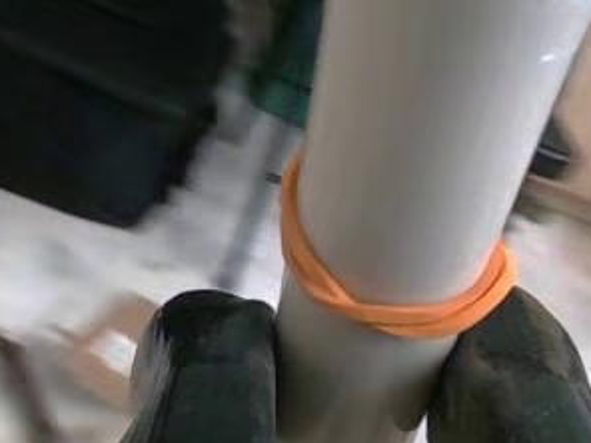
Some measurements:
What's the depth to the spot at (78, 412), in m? 0.908 metres
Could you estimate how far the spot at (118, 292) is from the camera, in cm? 107.2 centimetres
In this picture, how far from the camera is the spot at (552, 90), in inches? 2.6 inches
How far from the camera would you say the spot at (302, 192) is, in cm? 7.5 centimetres
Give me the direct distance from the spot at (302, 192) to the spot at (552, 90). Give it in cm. 2.3 centimetres
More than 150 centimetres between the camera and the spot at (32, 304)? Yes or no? No
